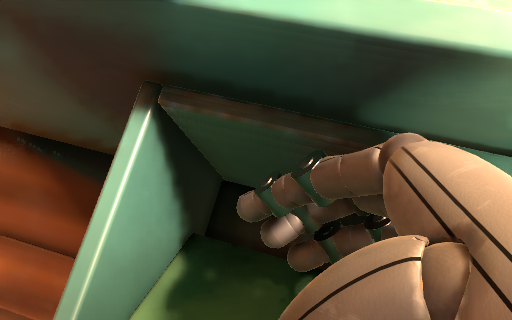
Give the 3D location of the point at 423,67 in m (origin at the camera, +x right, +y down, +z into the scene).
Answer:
(0.042, -0.023, 0.122)

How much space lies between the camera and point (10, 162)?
15.89 inches

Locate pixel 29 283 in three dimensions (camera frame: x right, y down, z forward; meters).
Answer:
(-0.168, 0.092, 0.364)

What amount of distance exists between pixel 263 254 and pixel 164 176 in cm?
6.6

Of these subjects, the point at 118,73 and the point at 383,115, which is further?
the point at 118,73

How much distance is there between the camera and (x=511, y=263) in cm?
6.9

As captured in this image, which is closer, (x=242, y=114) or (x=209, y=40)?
(x=209, y=40)

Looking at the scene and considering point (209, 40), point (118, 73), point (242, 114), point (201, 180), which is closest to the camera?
point (209, 40)

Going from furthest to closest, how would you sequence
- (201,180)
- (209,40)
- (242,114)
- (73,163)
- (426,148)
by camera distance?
(73,163)
(201,180)
(242,114)
(209,40)
(426,148)

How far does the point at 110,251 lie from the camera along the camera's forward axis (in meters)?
0.163

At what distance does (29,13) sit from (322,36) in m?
0.100

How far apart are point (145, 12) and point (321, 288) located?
9.2cm

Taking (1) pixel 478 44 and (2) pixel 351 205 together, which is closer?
(1) pixel 478 44

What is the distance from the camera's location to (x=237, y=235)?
25.5 centimetres

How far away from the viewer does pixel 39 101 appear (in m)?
0.274

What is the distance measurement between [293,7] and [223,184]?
0.156 metres

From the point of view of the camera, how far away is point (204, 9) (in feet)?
0.412

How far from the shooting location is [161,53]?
0.161 metres

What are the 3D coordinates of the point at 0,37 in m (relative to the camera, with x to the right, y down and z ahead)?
(-0.100, -0.048, 0.191)

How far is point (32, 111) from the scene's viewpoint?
1.000 feet

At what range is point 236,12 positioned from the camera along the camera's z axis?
0.403 ft

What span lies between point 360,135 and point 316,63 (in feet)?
0.101

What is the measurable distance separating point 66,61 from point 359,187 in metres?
0.130
